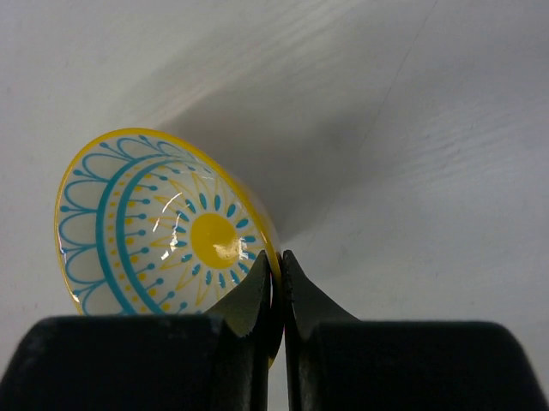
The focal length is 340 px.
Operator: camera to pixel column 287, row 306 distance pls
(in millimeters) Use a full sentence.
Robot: Looking through the camera, pixel column 287, row 306 is about 89 millimeters away.
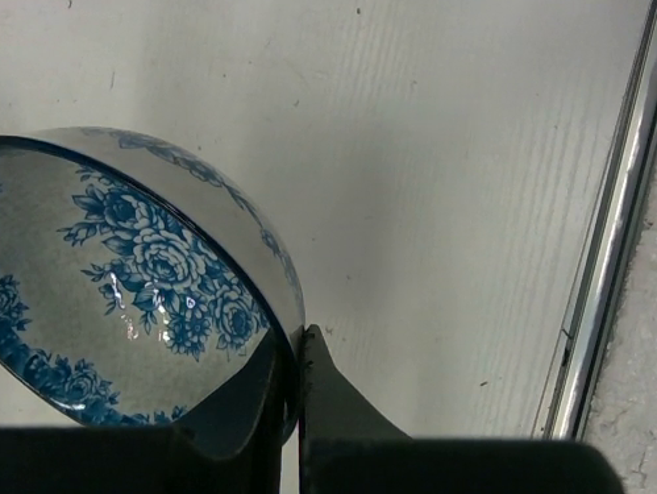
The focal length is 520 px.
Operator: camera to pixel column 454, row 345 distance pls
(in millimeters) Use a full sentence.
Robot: Looking through the camera, pixel column 454, row 345 is about 266 millimeters away.
